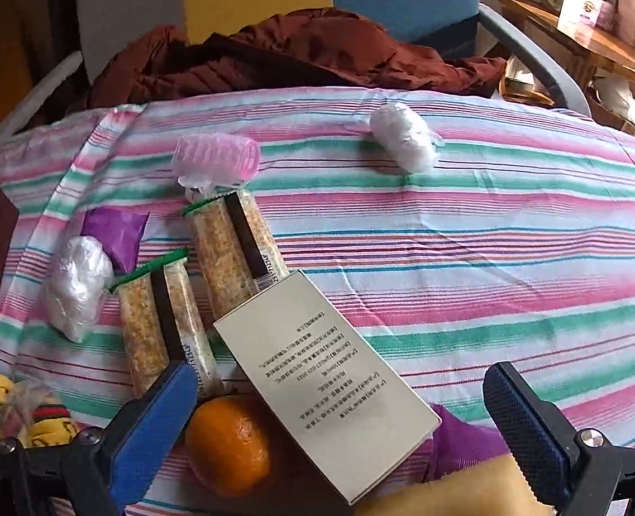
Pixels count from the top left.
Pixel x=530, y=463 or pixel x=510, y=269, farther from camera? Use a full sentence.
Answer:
Seen from the camera, of pixel x=530, y=463 and pixel x=510, y=269 the further one is pixel x=510, y=269.
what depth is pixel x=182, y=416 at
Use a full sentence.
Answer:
The distance between the camera and pixel x=182, y=416 comes out to 97 mm.
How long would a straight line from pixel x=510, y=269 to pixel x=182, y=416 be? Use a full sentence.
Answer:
The Euclidean distance from pixel x=510, y=269 to pixel x=182, y=416 measures 216 mm.
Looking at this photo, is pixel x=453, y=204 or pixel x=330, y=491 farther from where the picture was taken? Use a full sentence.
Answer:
Seen from the camera, of pixel x=453, y=204 and pixel x=330, y=491 the further one is pixel x=453, y=204.
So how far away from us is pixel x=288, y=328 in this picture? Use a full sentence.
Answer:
Pixel x=288, y=328 lies at roughly 144 mm from the camera.
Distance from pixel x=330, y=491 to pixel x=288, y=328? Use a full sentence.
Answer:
Measured in 3D, the distance from pixel x=288, y=328 to pixel x=330, y=491 is 87 mm.
